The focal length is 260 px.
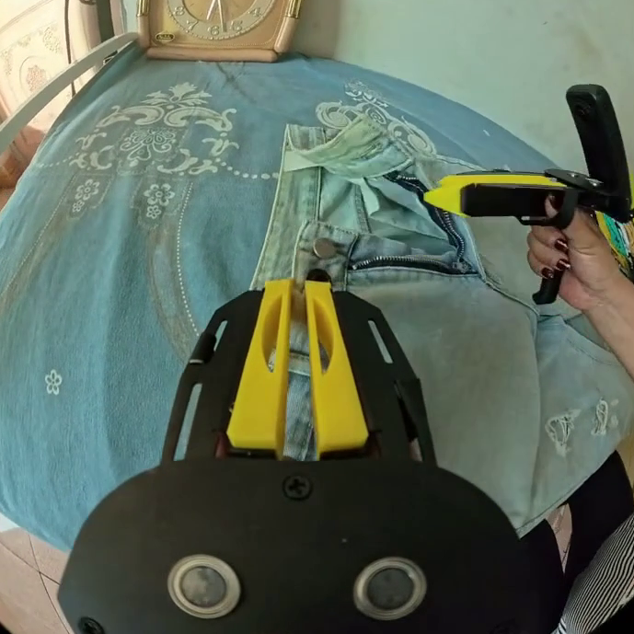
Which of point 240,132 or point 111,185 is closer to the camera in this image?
point 111,185

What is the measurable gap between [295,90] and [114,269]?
750 mm

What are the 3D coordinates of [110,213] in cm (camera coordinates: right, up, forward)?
(-39.6, 19.3, 37.3)

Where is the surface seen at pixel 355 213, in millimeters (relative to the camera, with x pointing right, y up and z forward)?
(74, 190, 457)

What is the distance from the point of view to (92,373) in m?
0.292

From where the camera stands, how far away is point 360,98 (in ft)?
2.238

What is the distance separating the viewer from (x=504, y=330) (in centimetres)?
44.2

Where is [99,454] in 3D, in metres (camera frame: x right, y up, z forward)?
(-0.302, -0.206, 0.260)

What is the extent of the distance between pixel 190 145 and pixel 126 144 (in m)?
0.176

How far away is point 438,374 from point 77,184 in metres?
0.812

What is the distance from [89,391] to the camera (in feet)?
0.928

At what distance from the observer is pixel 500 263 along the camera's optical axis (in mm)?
523

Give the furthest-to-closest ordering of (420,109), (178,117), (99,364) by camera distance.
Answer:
1. (420,109)
2. (178,117)
3. (99,364)

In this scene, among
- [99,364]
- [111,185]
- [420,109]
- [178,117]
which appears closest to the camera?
[99,364]

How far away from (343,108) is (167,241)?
0.670 meters

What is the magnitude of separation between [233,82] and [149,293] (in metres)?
0.748

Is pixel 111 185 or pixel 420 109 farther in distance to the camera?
pixel 420 109

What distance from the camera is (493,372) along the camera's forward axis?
411 mm

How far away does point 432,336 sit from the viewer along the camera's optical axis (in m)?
0.403

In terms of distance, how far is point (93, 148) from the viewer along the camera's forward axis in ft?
1.307

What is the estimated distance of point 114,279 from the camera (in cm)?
34.1

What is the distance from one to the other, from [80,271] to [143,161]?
0.287m

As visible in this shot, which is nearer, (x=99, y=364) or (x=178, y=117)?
(x=99, y=364)
